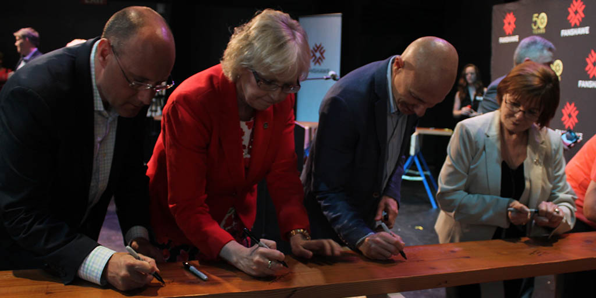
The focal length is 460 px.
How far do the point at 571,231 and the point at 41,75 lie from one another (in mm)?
2497

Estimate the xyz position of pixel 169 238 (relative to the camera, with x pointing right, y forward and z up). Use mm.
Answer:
(-467, 1669, -325)

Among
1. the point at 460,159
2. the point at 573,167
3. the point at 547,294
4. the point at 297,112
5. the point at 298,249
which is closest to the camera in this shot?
the point at 298,249

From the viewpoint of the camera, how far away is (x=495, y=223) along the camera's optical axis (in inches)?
78.3

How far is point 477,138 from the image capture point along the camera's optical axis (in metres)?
2.03

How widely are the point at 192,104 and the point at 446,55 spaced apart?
2.92ft

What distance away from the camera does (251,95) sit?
1.46m

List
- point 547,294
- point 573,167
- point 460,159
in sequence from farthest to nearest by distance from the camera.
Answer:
1. point 547,294
2. point 573,167
3. point 460,159

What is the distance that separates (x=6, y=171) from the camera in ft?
3.92

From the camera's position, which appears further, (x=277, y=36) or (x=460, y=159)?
(x=460, y=159)

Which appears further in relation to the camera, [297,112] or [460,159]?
[297,112]

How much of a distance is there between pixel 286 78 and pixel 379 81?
464mm

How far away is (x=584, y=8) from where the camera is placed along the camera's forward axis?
4.77 m

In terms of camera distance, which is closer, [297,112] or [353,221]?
[353,221]

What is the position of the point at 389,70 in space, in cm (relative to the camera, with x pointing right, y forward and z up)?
(34, 174, 30)

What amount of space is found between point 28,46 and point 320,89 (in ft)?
14.1

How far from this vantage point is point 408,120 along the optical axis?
1885 mm

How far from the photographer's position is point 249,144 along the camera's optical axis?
1.62 meters

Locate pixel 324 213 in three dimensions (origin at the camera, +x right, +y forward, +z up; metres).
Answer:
(0.10, 1.70, -0.24)

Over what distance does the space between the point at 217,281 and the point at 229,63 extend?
69cm

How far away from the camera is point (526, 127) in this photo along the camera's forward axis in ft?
6.61

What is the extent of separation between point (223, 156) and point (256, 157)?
0.42ft

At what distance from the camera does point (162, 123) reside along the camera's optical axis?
153cm
